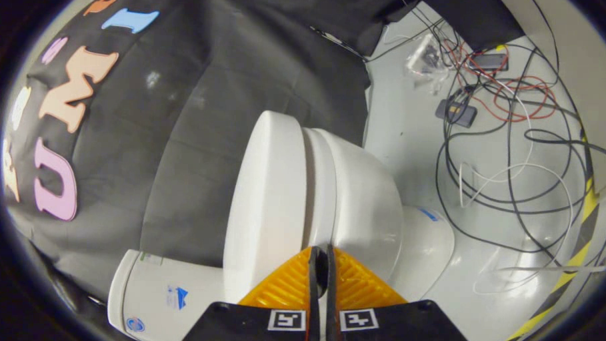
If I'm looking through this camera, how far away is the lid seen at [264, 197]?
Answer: 0.147 metres
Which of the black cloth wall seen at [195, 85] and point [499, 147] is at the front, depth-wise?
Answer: point [499, 147]
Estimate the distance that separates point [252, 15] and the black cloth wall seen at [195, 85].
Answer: 0.496 metres
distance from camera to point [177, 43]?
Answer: 0.606 metres
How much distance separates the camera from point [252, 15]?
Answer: 0.743 metres
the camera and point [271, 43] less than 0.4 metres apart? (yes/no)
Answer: no
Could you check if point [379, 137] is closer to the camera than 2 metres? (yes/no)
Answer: yes
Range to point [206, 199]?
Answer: 0.680 metres
